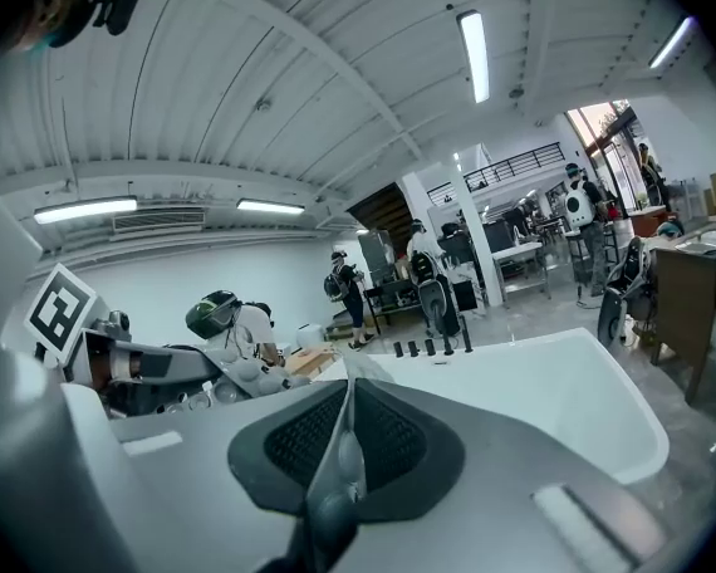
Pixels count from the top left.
Is point column 405, row 279 nearer the camera than point column 379, row 277 is?
Answer:
Yep
Depth of point column 373, row 152 from the viewer (m)?
Answer:
~2.3m
What's the range from the camera to point column 259, row 289 (m)?
Answer:
~3.7m
Find the depth of point column 459, row 226. Give it in m.
Answer:
~3.3m
what is distance of point column 209, row 241 to the camera
Give it in m.
Answer:
~2.8m
